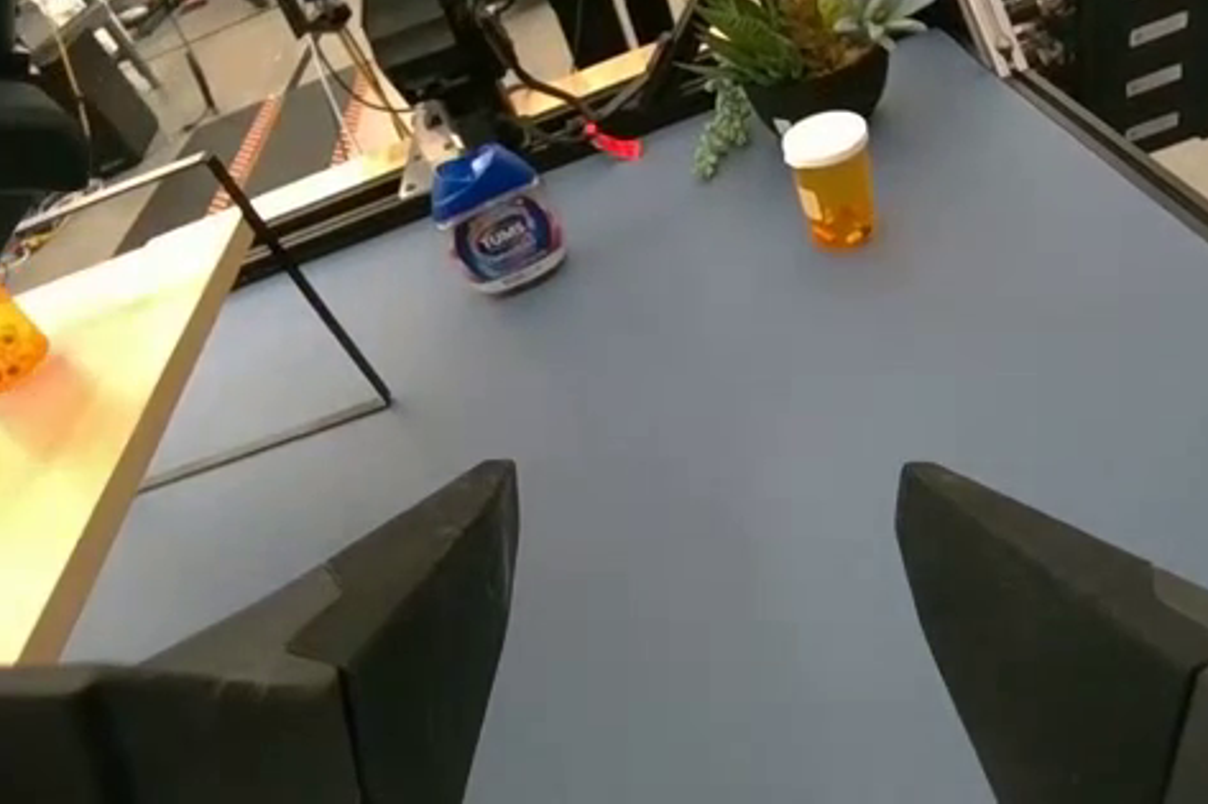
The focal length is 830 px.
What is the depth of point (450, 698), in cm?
7.8
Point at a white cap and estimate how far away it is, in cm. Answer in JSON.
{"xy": [823, 139], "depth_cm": 44.8}
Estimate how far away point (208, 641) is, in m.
0.060
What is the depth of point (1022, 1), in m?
0.634
